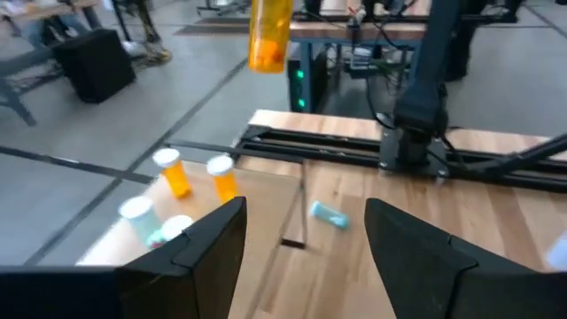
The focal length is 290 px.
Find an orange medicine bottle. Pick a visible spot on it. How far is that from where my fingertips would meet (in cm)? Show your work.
Where the fingertips would meet: pixel (311, 212), depth ~ 11.0 cm
Orange medicine bottle: pixel (166, 158), depth ~ 33.0 cm
Ahead = object depth - fingertip depth = 33.0 - 11.0 = 22.0 cm
Right of the fingertips ~ -14.7 cm
Down from the fingertips ~ -2.3 cm
Straight-line distance = sqrt(ahead**2 + right**2 + down**2) = sqrt(22.0**2 + (-14.7)**2 + (-2.3)**2) = 26.6 cm
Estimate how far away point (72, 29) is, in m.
3.248
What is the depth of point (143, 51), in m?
3.845
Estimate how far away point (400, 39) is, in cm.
136.2
